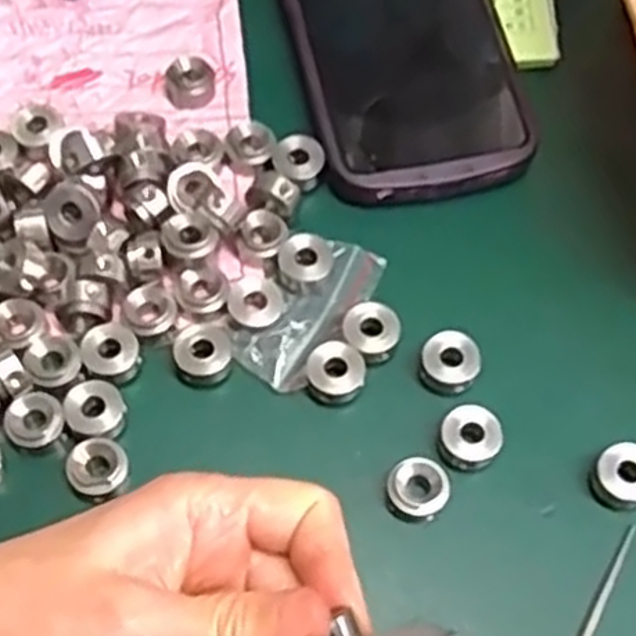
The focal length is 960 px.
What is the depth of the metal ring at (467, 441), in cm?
31.6
